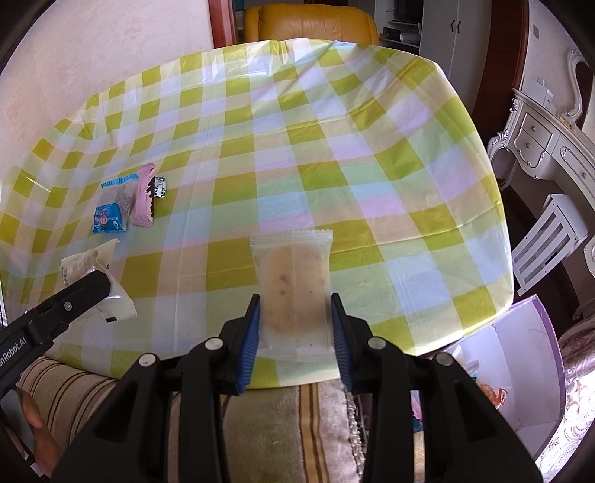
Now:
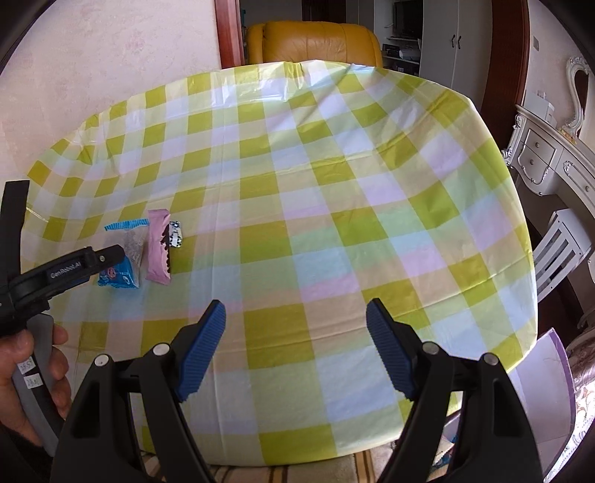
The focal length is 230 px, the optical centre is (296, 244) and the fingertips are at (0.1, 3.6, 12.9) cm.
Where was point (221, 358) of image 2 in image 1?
[184, 282]
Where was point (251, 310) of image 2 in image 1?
[215, 242]
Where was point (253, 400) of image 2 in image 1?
[205, 318]
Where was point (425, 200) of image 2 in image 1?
[390, 155]
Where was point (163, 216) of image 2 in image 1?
[150, 169]
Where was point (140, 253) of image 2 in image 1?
[130, 203]
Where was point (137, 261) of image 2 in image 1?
[127, 210]
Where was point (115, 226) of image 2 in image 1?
[110, 182]
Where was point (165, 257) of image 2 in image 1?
[149, 204]
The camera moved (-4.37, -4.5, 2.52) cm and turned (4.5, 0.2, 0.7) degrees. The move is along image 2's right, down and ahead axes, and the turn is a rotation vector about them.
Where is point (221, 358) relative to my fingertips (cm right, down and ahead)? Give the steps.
Match in image 1: (184, 282)
Lens distortion: too large to triangulate
Estimated depth ≈ 17.4 cm
Right of the camera ≈ -6.5 cm
Down from the camera ≈ 9.8 cm
From the fingertips = (right, down, depth) - fingertips = (-6.5, 9.8, 17.4) - (0.1, 3.6, 12.9) = (-6.6, 6.2, 4.5) cm
Between the fingers? no
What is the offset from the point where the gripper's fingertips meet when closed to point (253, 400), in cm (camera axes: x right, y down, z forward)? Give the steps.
Match in image 1: (205, 318)
Lens distortion: too large to triangulate
Estimated depth ≈ 15.0 cm
Right of the camera ≈ -3.5 cm
Down from the camera ≈ 12.4 cm
From the fingertips = (right, down, depth) - fingertips = (-3.5, 12.4, 15.0) - (0.1, 3.6, 12.9) = (-3.6, 8.8, 2.1) cm
Between the fingers? no
